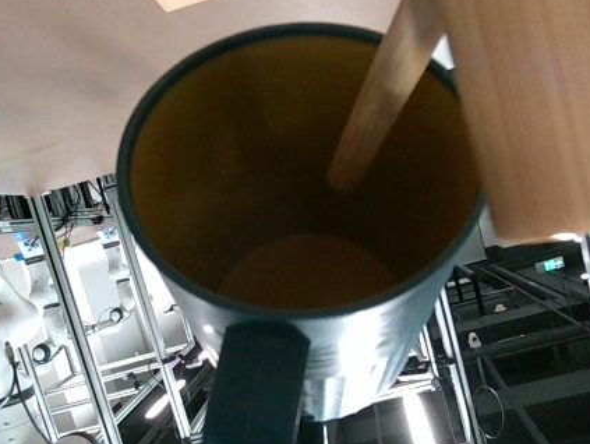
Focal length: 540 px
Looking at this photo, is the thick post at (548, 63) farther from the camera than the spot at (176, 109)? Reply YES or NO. NO
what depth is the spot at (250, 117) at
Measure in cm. Looks like 15.2 centimeters.
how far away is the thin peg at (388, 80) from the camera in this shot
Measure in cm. I'd estimate 11.1 centimeters.
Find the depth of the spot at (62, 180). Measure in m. The camera is 1.634 meters from the spot at (62, 180).
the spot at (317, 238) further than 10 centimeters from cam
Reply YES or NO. YES
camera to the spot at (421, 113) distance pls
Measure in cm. Maybe 14.0 centimeters.
